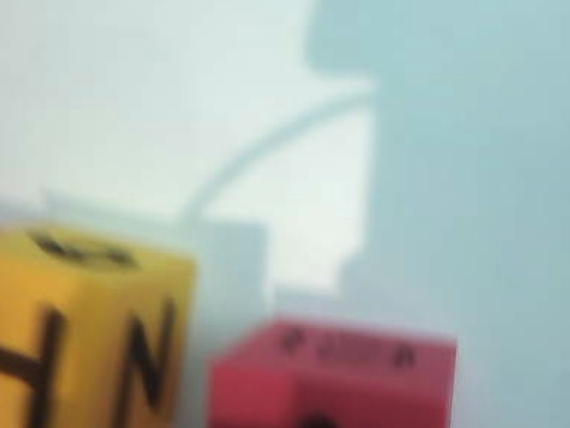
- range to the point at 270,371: 5.2 in
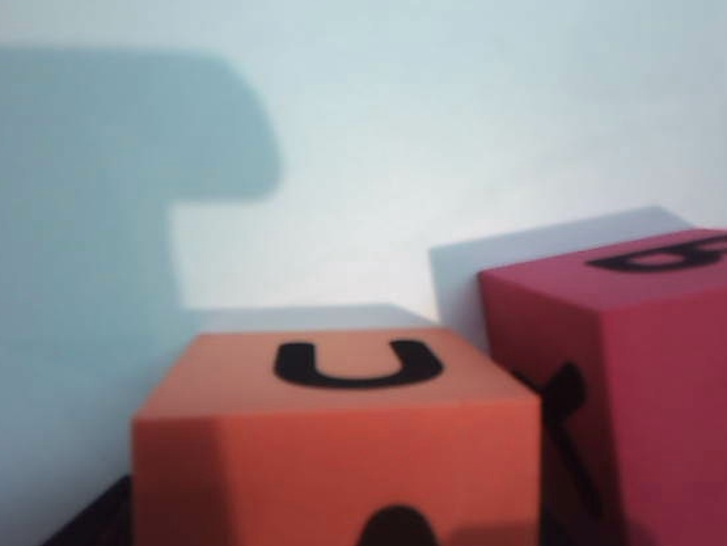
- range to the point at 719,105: 5.2 in
